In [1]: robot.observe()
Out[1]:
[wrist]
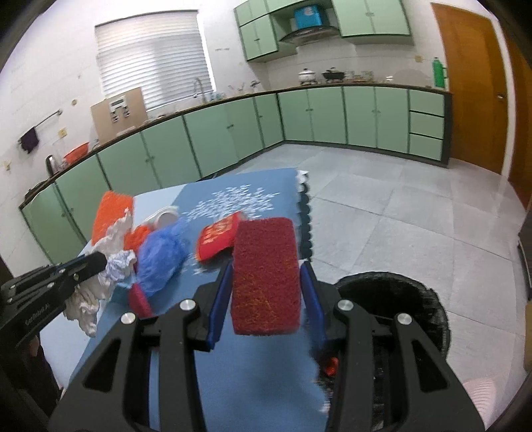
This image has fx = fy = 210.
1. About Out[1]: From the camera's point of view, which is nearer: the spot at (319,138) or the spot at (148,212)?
the spot at (148,212)
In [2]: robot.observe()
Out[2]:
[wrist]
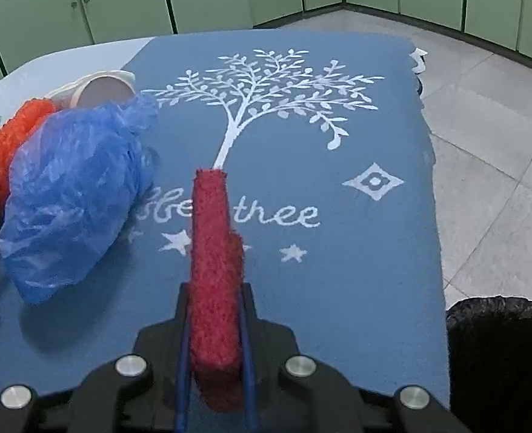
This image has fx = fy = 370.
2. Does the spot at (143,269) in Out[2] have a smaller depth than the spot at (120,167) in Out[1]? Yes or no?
yes
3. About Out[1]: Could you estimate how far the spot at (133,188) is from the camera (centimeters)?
148 centimeters
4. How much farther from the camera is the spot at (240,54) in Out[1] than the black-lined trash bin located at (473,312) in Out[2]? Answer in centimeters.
190 centimeters
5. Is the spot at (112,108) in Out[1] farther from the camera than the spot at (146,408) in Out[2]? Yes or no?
yes
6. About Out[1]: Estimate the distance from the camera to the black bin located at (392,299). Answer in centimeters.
42 centimeters
